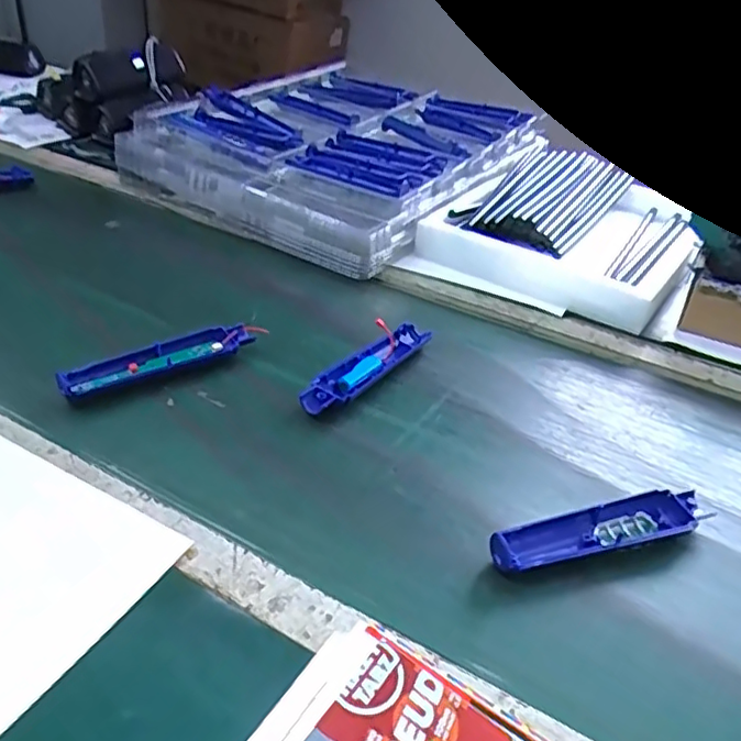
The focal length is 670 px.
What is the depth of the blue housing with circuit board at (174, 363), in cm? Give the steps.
Endpoints: (59, 390), (265, 328)
Real span: about 19.3 cm
Span in pixels = sqrt((265 - 59)^2 + (390 - 328)^2) = 215 px
Distance from the camera = focal length * real span / span in pixels = 670 * 19.3 / 215 = 60.1 cm
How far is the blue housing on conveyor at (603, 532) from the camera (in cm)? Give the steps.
Endpoints: (490, 556), (698, 504)
Real span: about 15.2 cm
Span in pixels = sqrt((698 - 490)^2 + (556 - 504)^2) = 214 px
Distance from the camera = focal length * real span / span in pixels = 670 * 15.2 / 214 = 47.6 cm
